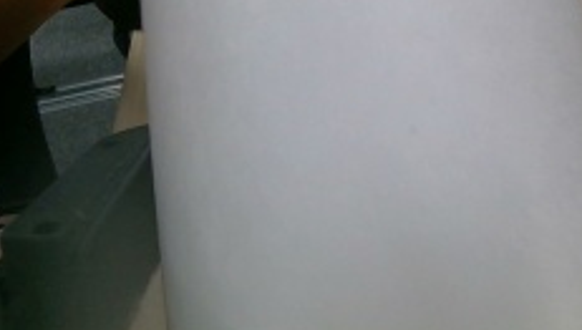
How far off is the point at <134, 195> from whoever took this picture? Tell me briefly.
Maybe 7.5 centimetres.
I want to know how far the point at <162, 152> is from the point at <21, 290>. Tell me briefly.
2.1 centimetres
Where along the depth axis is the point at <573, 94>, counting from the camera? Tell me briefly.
Looks like 6.2 centimetres.
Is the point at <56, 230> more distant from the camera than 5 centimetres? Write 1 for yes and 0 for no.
1
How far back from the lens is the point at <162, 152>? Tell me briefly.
Estimated at 6.9 centimetres.
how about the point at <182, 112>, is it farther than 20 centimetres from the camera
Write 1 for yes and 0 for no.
0
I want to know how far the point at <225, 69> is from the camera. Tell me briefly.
6.2 centimetres from the camera.
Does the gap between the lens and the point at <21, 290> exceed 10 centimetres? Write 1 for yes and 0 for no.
0
